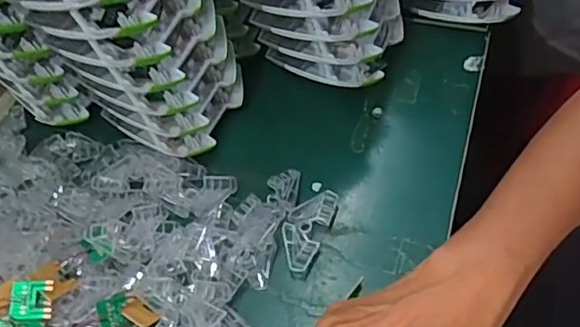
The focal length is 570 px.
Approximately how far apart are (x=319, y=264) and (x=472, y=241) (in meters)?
0.127

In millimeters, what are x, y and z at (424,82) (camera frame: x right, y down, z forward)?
(117, -70, 497)

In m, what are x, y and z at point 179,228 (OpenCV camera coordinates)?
(-0.082, 0.048, 0.422)

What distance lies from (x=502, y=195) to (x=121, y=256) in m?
0.262

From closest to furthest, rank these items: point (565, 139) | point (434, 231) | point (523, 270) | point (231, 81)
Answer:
point (523, 270) → point (565, 139) → point (434, 231) → point (231, 81)

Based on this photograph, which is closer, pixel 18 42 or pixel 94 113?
pixel 18 42

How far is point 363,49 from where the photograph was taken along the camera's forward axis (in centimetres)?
47.4

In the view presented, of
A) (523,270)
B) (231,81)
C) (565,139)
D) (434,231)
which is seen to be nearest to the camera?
(523,270)

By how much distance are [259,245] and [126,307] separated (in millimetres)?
101

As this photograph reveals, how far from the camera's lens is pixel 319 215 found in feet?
1.396

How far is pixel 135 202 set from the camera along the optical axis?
439 mm

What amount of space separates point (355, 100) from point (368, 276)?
0.157 metres

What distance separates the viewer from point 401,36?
0.504 metres

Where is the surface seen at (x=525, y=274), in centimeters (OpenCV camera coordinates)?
(12.5, 5.9, 30.4)

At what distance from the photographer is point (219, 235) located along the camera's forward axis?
420mm

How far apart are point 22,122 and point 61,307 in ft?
0.658

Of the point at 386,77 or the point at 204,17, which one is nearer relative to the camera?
the point at 204,17

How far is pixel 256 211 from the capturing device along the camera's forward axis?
42.9 centimetres

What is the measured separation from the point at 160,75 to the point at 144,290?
15.4 centimetres

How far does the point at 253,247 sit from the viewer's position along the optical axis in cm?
41.5

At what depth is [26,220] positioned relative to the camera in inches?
17.40

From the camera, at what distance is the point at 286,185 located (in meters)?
0.442

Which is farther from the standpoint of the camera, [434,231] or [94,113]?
[94,113]
